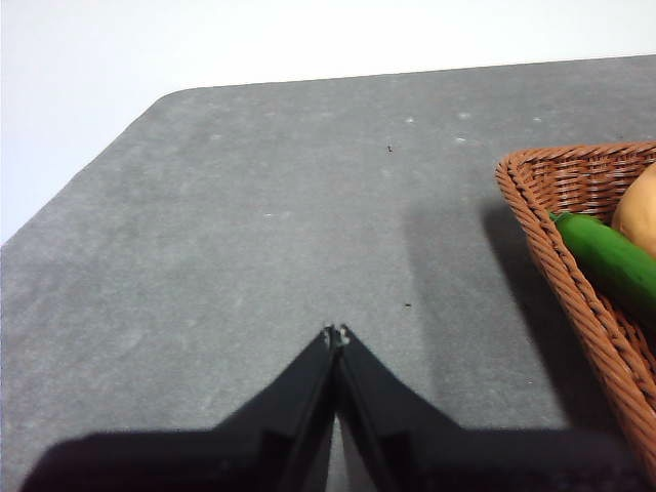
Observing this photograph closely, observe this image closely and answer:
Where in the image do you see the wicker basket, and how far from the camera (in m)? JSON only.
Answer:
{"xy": [574, 267], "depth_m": 0.225}

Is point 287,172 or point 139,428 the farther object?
point 287,172

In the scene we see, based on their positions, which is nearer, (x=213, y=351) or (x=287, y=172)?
(x=213, y=351)

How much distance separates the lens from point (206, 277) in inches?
13.64

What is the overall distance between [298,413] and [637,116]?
1.907 ft

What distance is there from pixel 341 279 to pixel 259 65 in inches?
19.89

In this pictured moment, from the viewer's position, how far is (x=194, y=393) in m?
0.262

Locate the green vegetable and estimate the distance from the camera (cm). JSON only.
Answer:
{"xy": [615, 261], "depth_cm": 26.3}

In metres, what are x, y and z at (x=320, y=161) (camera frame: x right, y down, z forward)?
(-0.016, -0.090, 0.492)

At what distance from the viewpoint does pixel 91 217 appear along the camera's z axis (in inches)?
17.07

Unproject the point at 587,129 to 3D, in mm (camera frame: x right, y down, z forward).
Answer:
(269, -125, 500)

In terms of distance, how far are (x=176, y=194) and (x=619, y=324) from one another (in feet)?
1.257

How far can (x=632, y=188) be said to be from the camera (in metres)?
0.290

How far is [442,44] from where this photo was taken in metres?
0.701

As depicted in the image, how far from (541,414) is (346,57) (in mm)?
611

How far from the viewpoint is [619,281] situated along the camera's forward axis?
0.847 ft

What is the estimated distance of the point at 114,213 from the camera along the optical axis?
43.6cm

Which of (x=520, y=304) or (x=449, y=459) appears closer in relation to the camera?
(x=449, y=459)

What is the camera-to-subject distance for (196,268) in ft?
1.171
